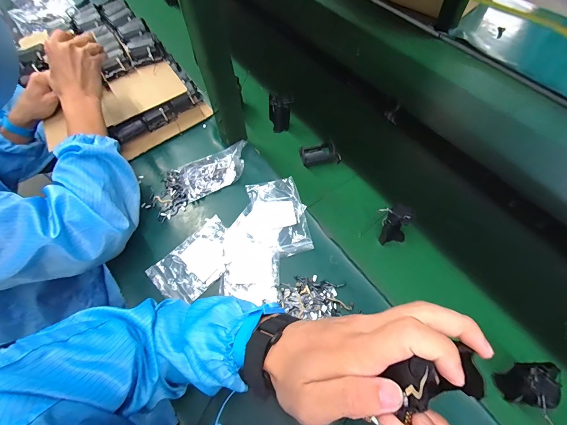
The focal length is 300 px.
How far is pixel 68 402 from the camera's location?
25.0 centimetres

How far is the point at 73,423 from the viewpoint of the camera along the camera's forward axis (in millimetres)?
252

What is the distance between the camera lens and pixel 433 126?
1121 millimetres

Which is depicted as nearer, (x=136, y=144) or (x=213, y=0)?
(x=213, y=0)

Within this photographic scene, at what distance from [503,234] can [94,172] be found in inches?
31.59

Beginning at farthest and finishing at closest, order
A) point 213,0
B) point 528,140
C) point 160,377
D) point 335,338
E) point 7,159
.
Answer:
point 528,140 → point 7,159 → point 213,0 → point 160,377 → point 335,338

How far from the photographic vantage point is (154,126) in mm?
662

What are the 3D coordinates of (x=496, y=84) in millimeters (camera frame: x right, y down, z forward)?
(698, -419, 969)

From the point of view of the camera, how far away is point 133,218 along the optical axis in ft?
1.693

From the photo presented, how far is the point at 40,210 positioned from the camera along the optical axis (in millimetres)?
407

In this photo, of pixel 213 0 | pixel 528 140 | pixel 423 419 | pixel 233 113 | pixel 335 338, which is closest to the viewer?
pixel 423 419

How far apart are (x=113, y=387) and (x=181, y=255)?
0.255 metres

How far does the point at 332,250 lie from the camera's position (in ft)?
1.653

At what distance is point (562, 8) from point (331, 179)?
3.515 ft

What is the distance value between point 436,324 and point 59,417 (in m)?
0.303

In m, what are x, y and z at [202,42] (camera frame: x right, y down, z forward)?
(-0.114, -0.239, 0.418)

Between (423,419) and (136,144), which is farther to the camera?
(136,144)

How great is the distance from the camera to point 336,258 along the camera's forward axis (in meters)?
0.497

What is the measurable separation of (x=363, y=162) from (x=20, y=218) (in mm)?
672

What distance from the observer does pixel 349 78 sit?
669 mm

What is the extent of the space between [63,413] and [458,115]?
1260mm

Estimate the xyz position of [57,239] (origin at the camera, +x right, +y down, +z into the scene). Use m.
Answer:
(-0.305, 0.036, 0.399)
